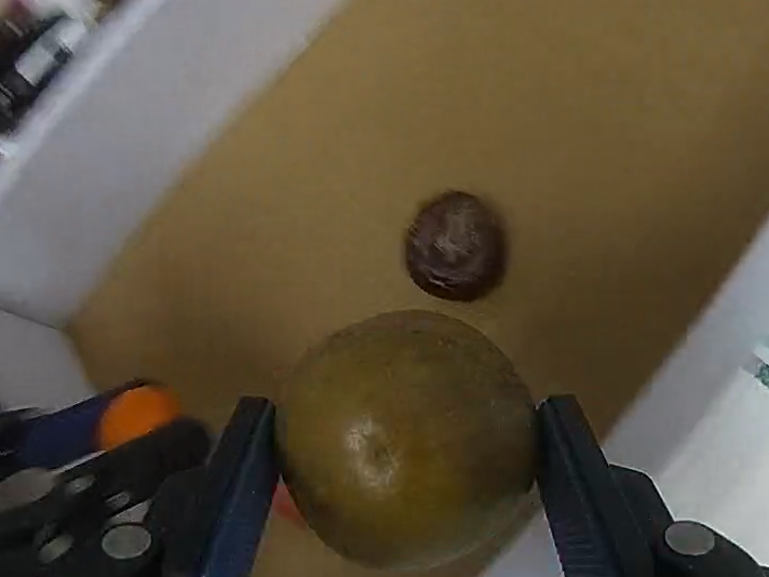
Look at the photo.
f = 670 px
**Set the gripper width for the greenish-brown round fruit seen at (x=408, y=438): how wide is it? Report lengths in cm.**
4.6cm, roughly.

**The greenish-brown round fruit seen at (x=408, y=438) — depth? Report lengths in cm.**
10.3cm or so.

